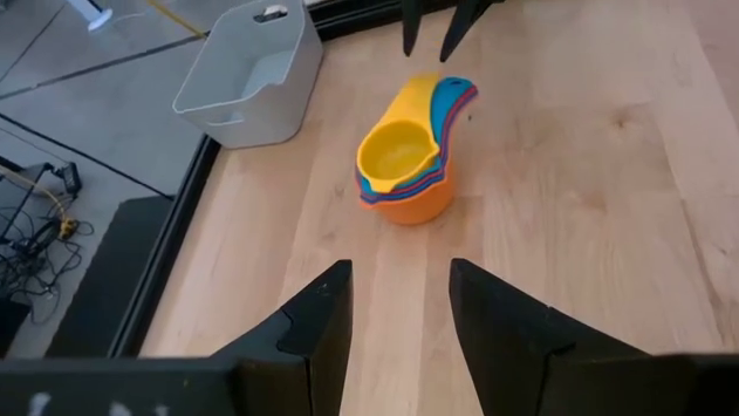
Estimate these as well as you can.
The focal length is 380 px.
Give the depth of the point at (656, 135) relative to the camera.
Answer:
11.8 in from the camera.
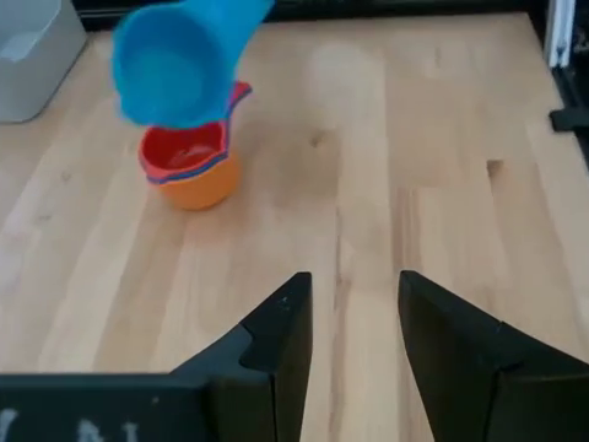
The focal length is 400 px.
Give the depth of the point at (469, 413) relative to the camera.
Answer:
2.5 in from the camera.
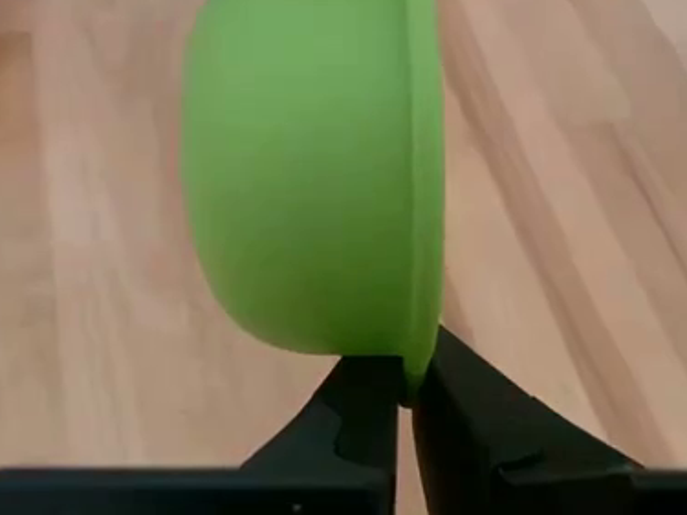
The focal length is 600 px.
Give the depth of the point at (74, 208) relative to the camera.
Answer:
9.2 in from the camera.
